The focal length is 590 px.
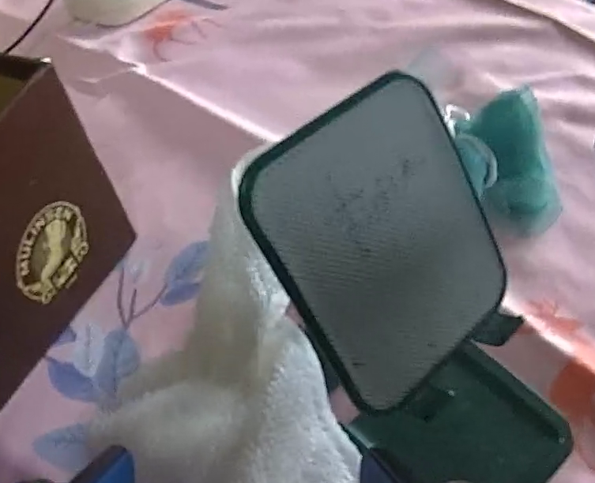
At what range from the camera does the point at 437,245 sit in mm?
168

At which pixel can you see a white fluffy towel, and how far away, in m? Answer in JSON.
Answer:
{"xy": [240, 423], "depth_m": 0.166}

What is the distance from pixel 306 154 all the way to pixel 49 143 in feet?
0.400

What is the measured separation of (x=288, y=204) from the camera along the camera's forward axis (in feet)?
0.469

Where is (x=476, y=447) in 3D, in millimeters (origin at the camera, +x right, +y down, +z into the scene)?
(68, 75, 202)

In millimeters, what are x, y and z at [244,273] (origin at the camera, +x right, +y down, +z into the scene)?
(-17, 10, 186)

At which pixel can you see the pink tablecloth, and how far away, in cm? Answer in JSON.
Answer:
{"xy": [398, 52], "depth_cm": 37.0}

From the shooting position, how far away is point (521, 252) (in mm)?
260

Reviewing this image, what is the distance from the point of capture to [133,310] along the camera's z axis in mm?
262

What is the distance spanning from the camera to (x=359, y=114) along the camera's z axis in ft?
0.498

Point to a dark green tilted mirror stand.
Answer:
(374, 249)

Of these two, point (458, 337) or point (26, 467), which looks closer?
point (458, 337)

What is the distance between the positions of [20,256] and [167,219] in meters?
0.095

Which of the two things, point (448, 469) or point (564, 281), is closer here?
point (448, 469)

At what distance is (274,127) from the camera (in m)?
0.331

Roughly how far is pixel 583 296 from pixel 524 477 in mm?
92

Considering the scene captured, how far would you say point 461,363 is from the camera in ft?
0.735

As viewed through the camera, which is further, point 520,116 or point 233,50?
point 233,50

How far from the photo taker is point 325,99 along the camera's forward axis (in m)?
0.344

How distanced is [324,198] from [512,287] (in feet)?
0.450
